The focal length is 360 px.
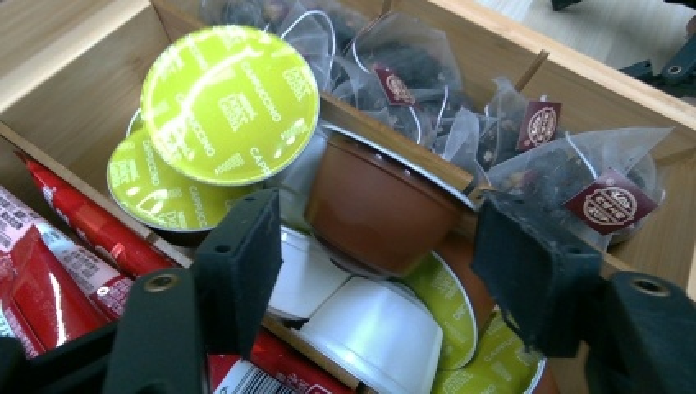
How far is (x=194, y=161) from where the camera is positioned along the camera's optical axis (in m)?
0.105

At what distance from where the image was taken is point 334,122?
0.129m

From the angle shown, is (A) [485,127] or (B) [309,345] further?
(A) [485,127]

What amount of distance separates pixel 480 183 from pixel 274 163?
0.068 m

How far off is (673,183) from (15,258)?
0.722 ft

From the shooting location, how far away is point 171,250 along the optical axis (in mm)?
106

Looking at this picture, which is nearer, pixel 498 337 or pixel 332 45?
pixel 498 337

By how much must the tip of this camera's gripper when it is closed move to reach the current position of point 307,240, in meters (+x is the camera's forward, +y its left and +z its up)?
(0.007, 0.023, -0.007)

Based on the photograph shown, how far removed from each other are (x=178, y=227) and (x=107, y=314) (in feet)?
0.114

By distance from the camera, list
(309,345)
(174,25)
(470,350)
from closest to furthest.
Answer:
1. (309,345)
2. (470,350)
3. (174,25)

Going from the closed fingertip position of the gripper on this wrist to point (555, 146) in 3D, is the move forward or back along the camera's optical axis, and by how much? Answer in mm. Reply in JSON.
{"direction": "forward", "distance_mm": 23}

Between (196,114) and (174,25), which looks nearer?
(196,114)

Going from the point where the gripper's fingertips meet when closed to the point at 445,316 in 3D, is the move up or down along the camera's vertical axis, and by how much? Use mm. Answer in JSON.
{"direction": "down", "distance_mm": 33}

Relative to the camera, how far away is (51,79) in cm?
12.2

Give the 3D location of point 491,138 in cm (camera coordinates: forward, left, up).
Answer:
(14.7, -5.9, 2.4)

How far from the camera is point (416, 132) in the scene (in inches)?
5.31

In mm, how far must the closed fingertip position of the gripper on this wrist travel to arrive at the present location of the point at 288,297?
39

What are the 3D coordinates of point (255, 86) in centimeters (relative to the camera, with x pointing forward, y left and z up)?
(11.2, 2.9, 3.5)

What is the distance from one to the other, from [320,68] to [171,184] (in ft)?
0.234

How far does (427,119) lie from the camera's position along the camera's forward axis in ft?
0.466

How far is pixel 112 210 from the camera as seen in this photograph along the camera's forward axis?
0.108 m

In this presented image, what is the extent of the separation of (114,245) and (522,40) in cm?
16.6

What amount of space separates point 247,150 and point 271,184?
2.6cm

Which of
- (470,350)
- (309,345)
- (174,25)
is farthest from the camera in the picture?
(174,25)

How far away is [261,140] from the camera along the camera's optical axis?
108 mm

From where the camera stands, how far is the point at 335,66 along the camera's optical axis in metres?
0.141

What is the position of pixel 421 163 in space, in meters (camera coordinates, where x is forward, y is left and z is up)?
(0.120, -0.025, 0.011)
